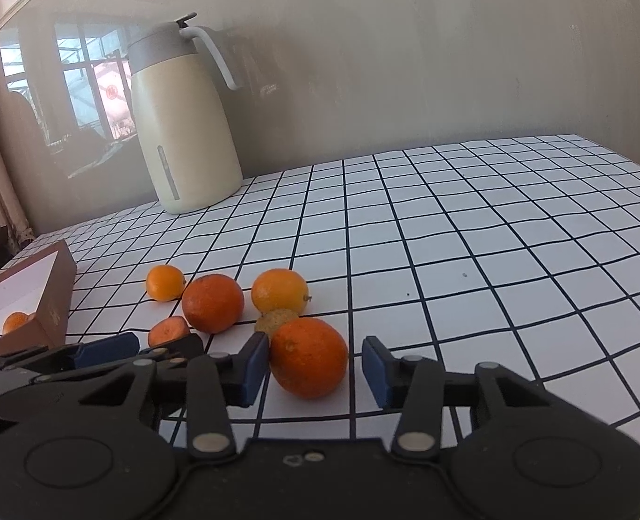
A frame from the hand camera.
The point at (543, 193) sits 30.4 centimeters from the camera.
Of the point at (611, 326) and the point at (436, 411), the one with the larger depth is the point at (611, 326).
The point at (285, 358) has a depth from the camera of 15.3 centimeters.
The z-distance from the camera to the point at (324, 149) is 54.4 centimeters.
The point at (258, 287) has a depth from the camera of 21.6 centimeters.
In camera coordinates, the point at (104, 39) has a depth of 45.0 centimeters.
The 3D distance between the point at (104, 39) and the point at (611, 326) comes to 77.4 centimeters.
